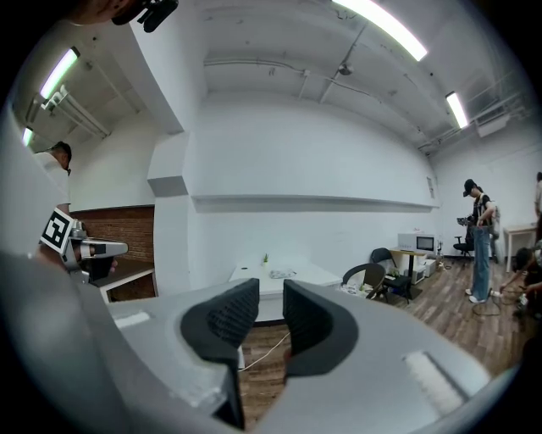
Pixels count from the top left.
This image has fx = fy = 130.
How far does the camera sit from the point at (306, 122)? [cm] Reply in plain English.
I'd estimate 147cm.
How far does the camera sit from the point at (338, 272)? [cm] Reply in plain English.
I'd estimate 143cm.
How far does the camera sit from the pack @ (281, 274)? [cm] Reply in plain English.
I'd estimate 95cm.
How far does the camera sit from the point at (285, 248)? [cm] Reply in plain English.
I'd estimate 138cm.
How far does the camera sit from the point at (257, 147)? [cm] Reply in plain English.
I'd estimate 131cm.
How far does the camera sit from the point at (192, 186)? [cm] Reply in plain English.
I'd estimate 117cm.
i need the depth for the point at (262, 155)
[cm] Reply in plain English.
I'd estimate 131cm.
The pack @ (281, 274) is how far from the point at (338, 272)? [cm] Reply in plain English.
Roughly 94cm in a straight line.
